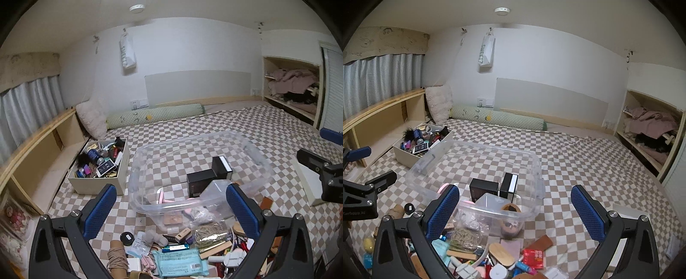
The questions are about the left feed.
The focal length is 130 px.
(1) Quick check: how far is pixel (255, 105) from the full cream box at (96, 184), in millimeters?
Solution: 1526 mm
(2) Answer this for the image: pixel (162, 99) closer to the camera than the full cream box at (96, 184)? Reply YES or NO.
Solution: NO
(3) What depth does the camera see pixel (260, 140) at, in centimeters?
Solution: 69.0 cm
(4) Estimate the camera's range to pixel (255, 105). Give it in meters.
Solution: 1.147 m
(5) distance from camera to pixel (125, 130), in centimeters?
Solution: 102.3 cm
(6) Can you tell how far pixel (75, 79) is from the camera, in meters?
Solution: 0.889 m
